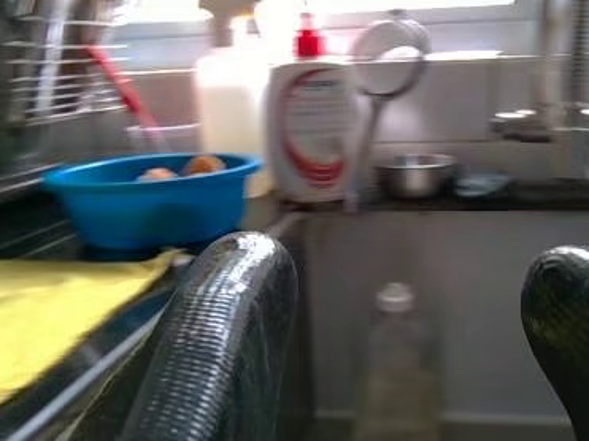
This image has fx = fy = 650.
1. Depth ordering question: the spot at <235, 351> in front of the spot at <178, 103> relative to the camera? True or false?
True
2. I want to know how far the spot at <296, 95> is from the camera. (Unit: mm)
588 millimetres
3. How far away from the viewer does the spot at <459, 138> sit (mm)?
611 millimetres
4. How far from the camera would you say the spot at <365, 313> is (mm)?
617 millimetres
